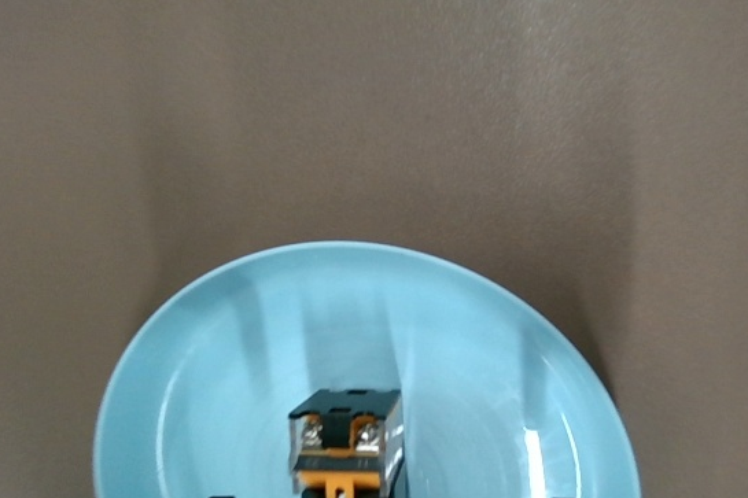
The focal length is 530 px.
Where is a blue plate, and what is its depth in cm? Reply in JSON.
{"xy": [512, 424], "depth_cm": 18.0}
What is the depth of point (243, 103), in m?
0.17
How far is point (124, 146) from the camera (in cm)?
17.5
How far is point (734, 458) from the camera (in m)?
0.18
